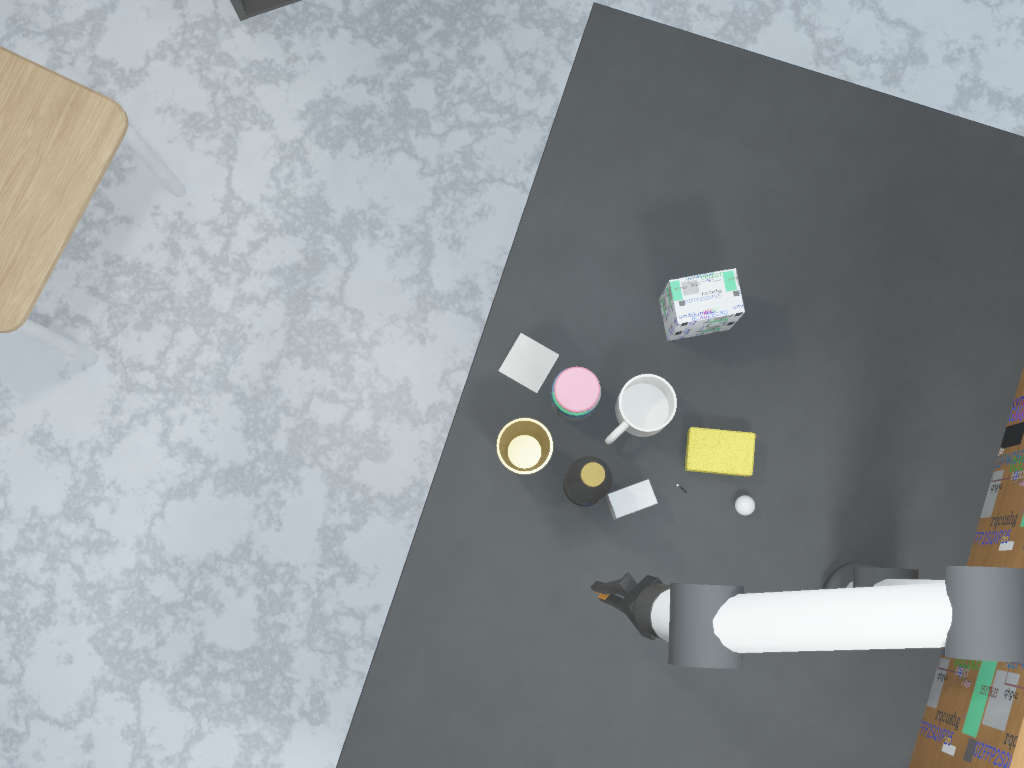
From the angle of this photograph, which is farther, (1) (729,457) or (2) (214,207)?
(2) (214,207)

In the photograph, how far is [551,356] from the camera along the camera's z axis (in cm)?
202.4

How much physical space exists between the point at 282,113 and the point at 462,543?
4.067 feet

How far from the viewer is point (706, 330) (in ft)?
6.542

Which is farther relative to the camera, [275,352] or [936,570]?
[275,352]

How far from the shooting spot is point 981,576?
1.377 meters

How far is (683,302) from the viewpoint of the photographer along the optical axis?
6.204 feet

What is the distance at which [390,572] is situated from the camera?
2757 mm

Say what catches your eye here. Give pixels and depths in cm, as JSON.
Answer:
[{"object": "box", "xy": [701, 304], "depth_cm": 189.1}, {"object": "ball", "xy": [745, 505], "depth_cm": 197.0}]

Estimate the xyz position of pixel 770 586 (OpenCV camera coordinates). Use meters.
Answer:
(0.361, 0.283, 1.983)

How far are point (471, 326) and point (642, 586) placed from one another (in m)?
1.194

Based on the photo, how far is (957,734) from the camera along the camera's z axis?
5.903 feet

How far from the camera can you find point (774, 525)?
6.542ft

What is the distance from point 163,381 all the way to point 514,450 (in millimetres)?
1065

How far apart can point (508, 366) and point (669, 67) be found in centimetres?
50.2

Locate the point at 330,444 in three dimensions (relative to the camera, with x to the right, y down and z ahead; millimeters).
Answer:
(-357, 119, 2790)

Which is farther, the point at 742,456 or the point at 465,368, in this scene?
the point at 465,368

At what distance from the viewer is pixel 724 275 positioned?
1.895 meters
